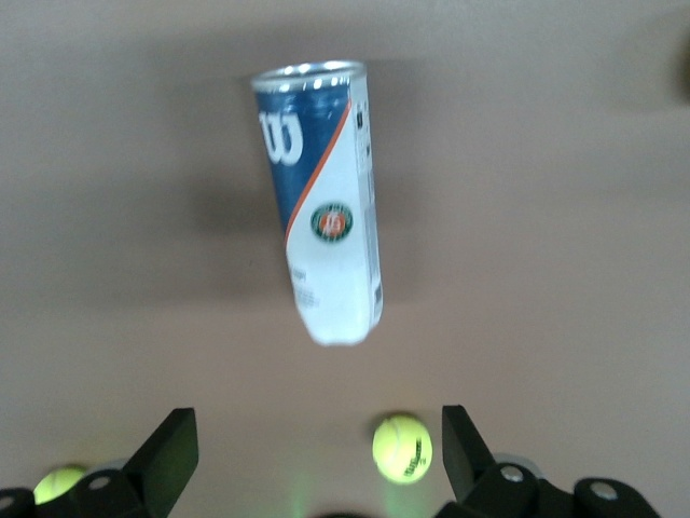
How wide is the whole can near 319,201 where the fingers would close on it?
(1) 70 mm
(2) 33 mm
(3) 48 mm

(1)

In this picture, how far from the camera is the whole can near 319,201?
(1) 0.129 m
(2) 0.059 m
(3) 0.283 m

(3)

